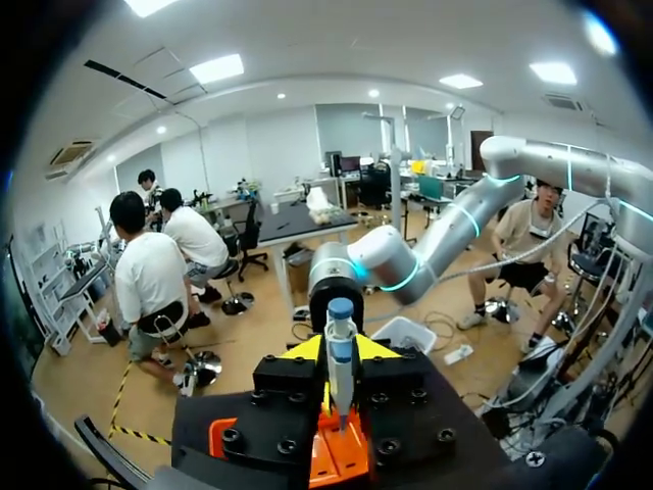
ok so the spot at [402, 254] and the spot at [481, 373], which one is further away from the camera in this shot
The spot at [481, 373]
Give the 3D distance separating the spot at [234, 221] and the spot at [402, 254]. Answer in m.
Around 3.25 m
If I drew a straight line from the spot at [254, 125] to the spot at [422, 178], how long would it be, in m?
Around 3.70 m
